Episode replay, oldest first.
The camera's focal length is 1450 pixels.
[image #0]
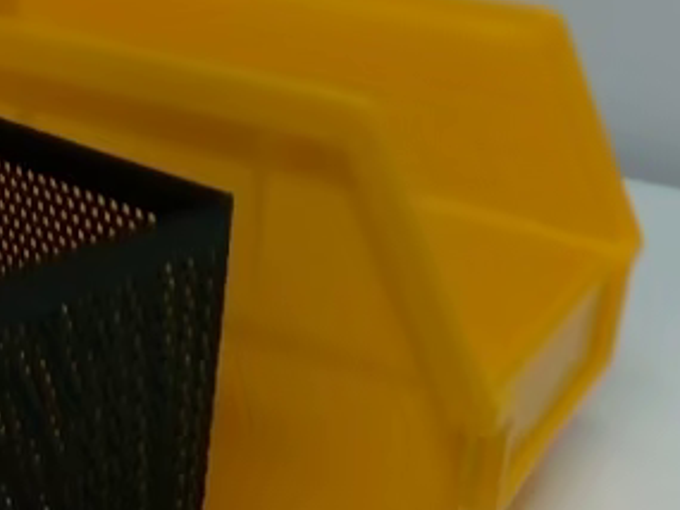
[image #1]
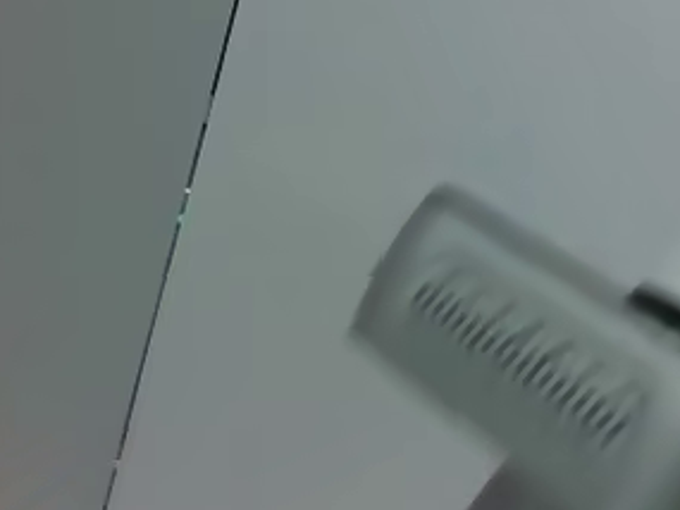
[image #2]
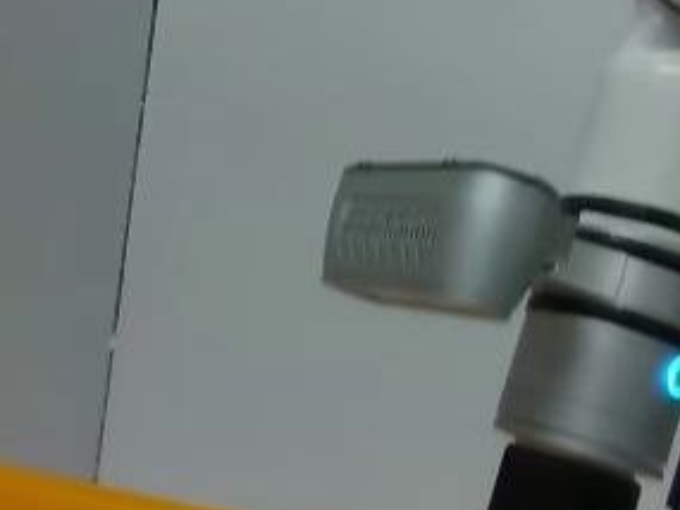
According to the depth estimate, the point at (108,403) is 97.9 centimetres from the camera.
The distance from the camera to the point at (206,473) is 96.2 centimetres.
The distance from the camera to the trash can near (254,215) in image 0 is 32.0 centimetres.
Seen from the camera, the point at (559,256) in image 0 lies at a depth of 41.7 centimetres.
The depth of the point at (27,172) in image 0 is 28.8 centimetres.
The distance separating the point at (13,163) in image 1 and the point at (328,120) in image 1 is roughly 25.4 centimetres.
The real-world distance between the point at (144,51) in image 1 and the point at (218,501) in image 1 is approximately 28.9 centimetres.
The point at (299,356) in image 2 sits 94.9 centimetres from the camera.
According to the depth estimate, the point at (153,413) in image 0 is 25.8 centimetres from the camera.
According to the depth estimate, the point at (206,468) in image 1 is 92.7 centimetres from the camera.
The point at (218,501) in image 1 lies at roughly 92.2 centimetres from the camera.
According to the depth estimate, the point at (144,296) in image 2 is 97.6 centimetres from the camera.
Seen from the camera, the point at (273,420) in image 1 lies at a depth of 92.2 centimetres.
